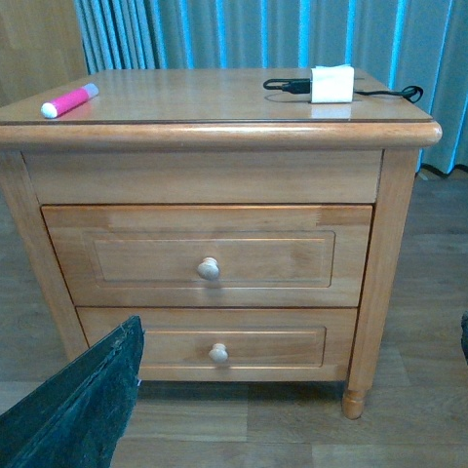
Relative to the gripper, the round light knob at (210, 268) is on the left.
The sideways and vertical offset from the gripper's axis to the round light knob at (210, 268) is 0.071 m left and 0.185 m down.
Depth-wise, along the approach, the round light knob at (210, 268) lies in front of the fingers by 0.295 m.
